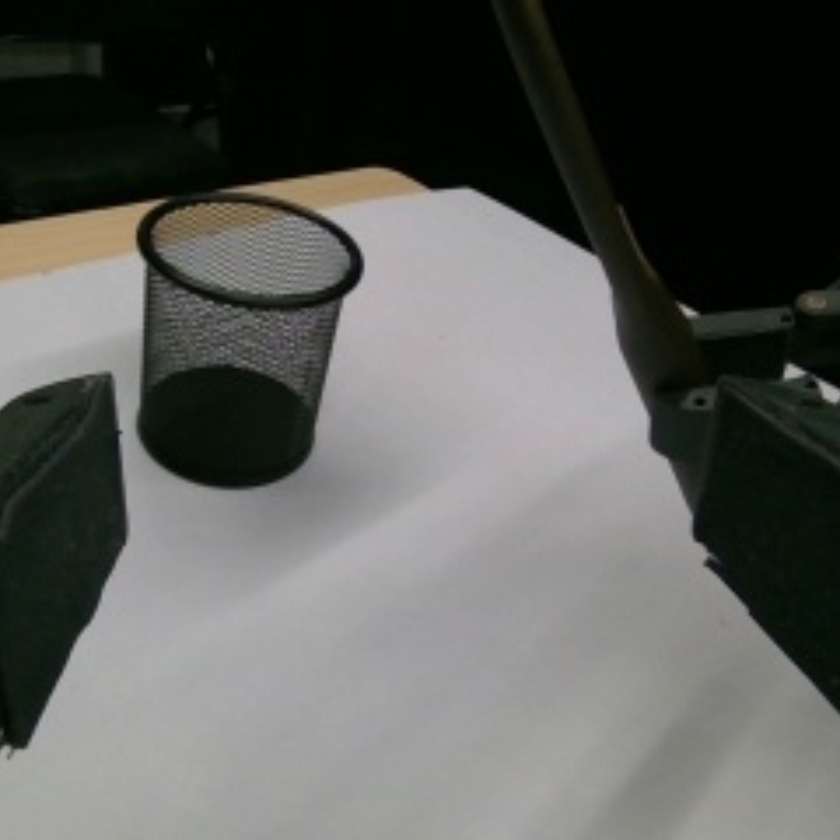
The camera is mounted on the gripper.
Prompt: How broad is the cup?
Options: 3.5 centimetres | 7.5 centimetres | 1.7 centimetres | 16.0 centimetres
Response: 7.5 centimetres

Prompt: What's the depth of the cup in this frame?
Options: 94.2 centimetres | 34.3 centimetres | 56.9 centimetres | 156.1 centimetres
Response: 34.3 centimetres

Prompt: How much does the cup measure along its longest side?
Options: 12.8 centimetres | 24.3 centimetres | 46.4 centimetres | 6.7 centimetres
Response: 12.8 centimetres

